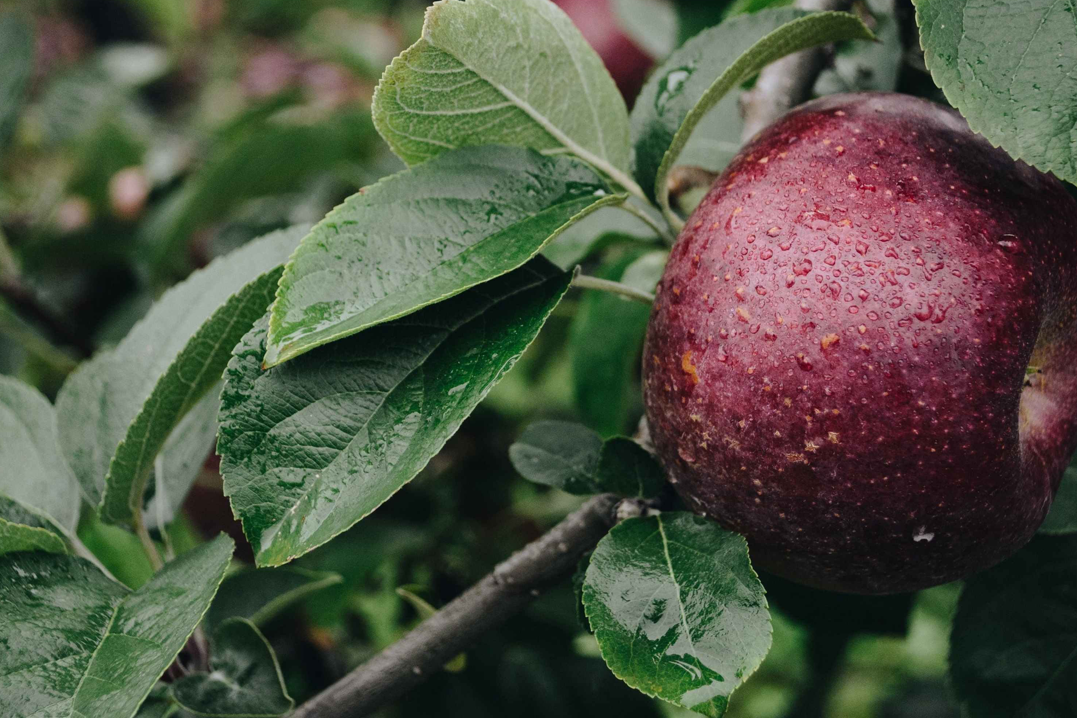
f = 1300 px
Please report the distance between the lens and the red apple at (875, 346). Use a full sentence. -> The z-distance from the camera to the red apple at (875, 346) is 19.4 cm.
How far would I have to move to get from the green leaf at (425, 240) to the red apple at (875, 346) in a straight line? Use a full sentence. -> The real-world distance between the green leaf at (425, 240) and the red apple at (875, 346) is approximately 7.3 cm.
what's the real distance the spot at (500, 34) to the spot at (886, 330)
Use a full sentence. -> The estimated distance from the spot at (886, 330) to the spot at (500, 34) is 8.0 cm.
